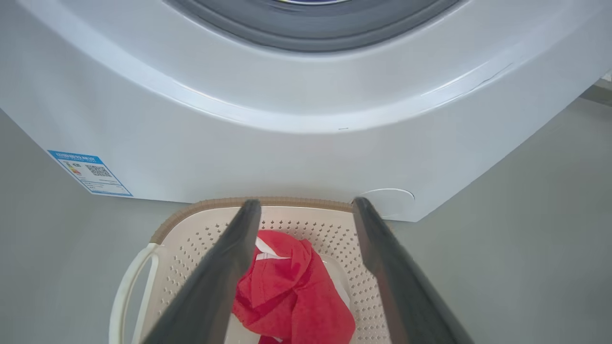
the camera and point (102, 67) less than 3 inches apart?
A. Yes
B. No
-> B.
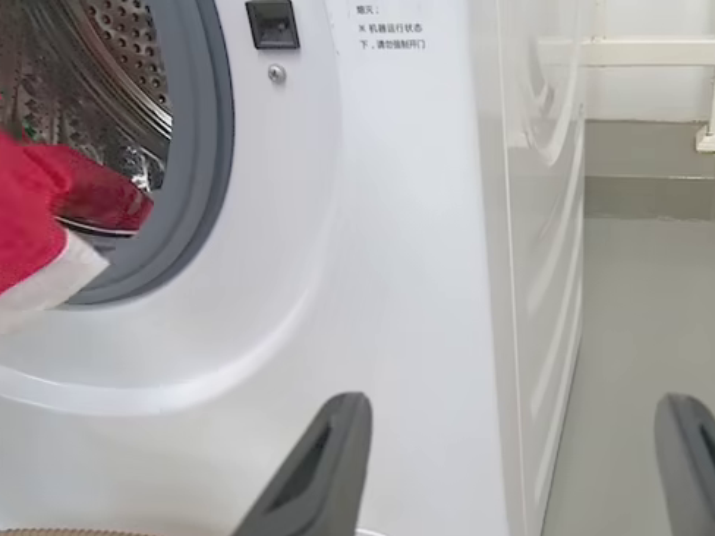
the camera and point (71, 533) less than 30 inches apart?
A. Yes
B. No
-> A.
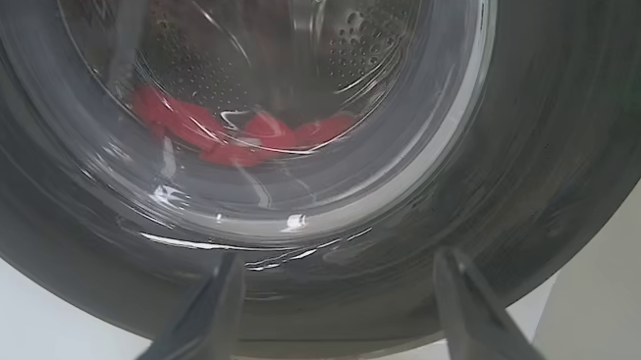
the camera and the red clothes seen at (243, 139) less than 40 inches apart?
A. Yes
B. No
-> A.
